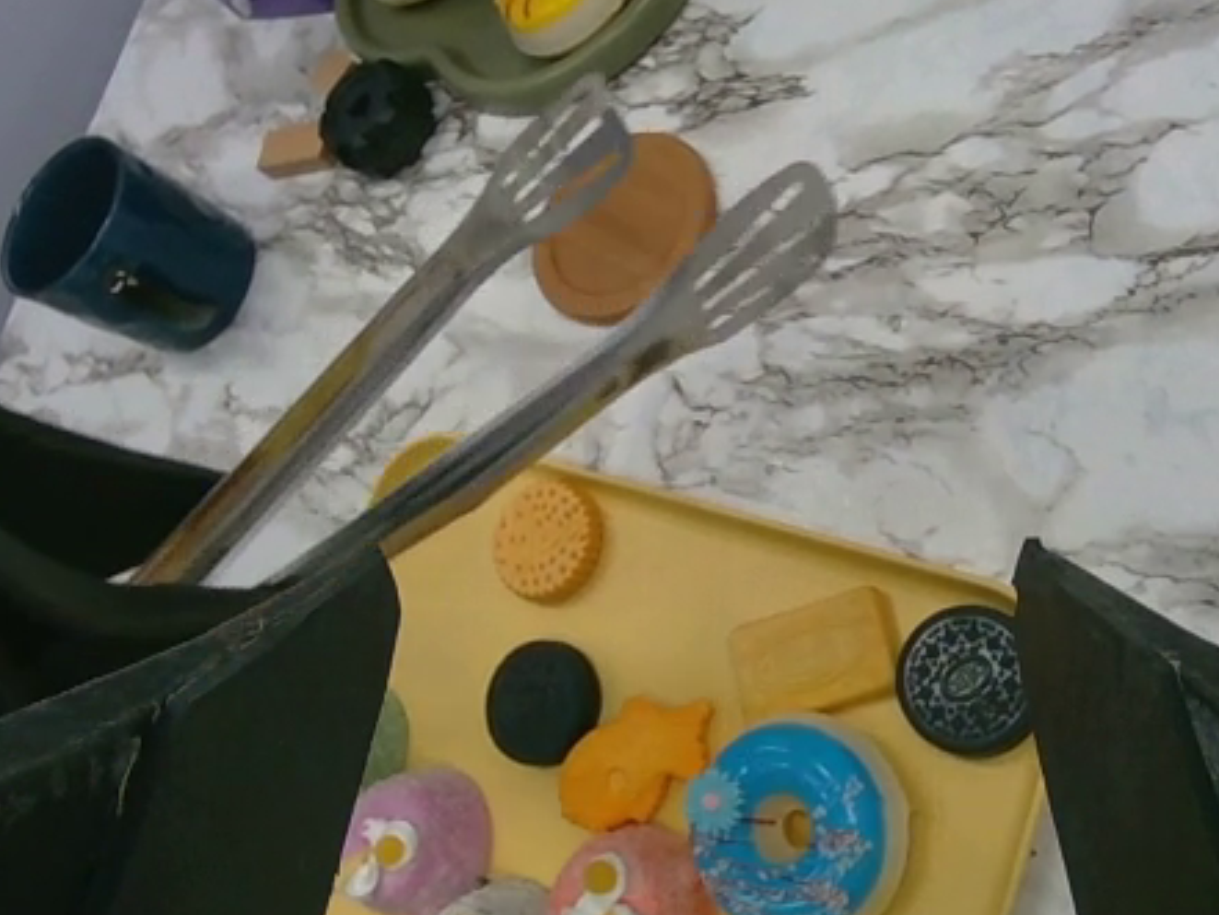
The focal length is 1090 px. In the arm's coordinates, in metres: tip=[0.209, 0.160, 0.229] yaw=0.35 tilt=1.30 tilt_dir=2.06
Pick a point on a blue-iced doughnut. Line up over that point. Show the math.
Blue-iced doughnut: pixel (797, 811)
Spot straight below the gripper: (1047, 749)
Error right in the picture: about -0.070 m
Error up in the picture: about -0.017 m
Picture right, in the arm's axes = (cos(yaw), sin(yaw)) = (cos(0.35), sin(0.35)) = (0.939, 0.343)
Picture up, in the arm's axes = (-sin(yaw), cos(yaw)) = (-0.343, 0.939)
Move = error right * picture right + error up * picture up = -0.070 * (0.939, 0.343) + (-0.017) * (-0.343, 0.939) = (-0.060, -0.040) m
Target = tip + move = (0.209, 0.160) + (-0.060, -0.040) = (0.149, 0.120) m
Distance to move = sqrt((-0.060)^2 + (-0.040)^2) = 0.072 m
Already lined up (within 0.02 m)? 0.072 >= 0.02, so no
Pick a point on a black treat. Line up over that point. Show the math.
Black treat: pixel (963, 695)
Spot straight below the gripper: (1047, 749)
Error right in the picture: about -0.020 m
Error up in the picture: about 0.016 m
Picture right, in the arm's axes = (cos(yaw), sin(yaw)) = (cos(0.35), sin(0.35)) = (0.939, 0.343)
Picture up, in the arm's axes = (-sin(yaw), cos(yaw)) = (-0.343, 0.939)
Move = error right * picture right + error up * picture up = -0.020 * (0.939, 0.343) + 0.016 * (-0.343, 0.939) = (-0.024, 0.008) m
Target = tip + move = (0.209, 0.160) + (-0.024, 0.008) = (0.185, 0.168) m
Distance to move = sqrt((-0.024)^2 + 0.008^2) = 0.025 m
Already lined up (within 0.02 m)? 0.025 >= 0.02, so no
